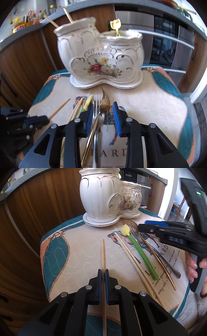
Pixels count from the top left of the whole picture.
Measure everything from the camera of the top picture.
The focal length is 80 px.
The camera sees the oven at (165, 42) at a depth of 100.1cm.
The scene depth at the gold fork at (105, 102) is 15.0cm.
The distance between the lens and the yellow utensil at (115, 26) is 13.7cm.
In camera coordinates, point (81, 109) has a depth of 15.5cm.
The range from the camera to the silver fork at (96, 103) is 14.6cm.
The distance from the camera to the white floral ceramic utensil holder at (99, 59) is 13.1cm.
Measured from the camera, point (83, 110) is 13.9cm away.
The range from the camera to point (145, 133) is 6.0cm.
